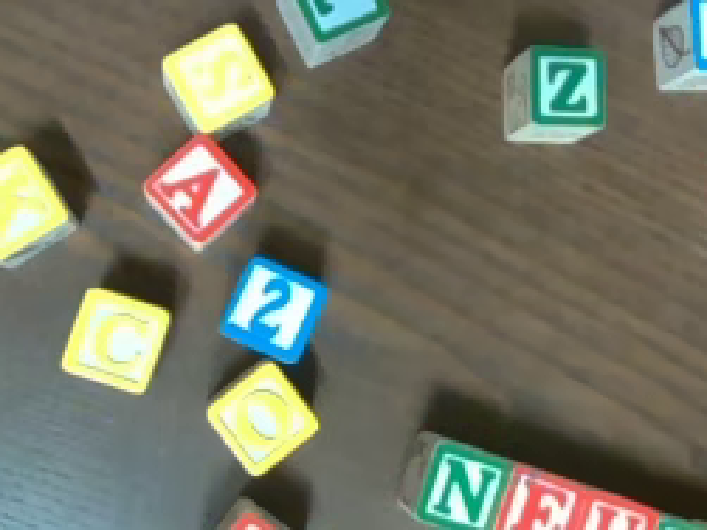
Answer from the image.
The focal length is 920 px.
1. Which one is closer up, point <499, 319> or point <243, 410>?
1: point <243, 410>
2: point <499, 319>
1
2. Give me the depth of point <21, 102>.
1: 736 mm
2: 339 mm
2
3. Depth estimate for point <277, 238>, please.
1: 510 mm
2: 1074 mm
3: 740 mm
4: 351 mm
4
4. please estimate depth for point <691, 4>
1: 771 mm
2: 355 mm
2
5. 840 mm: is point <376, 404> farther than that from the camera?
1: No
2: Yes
1
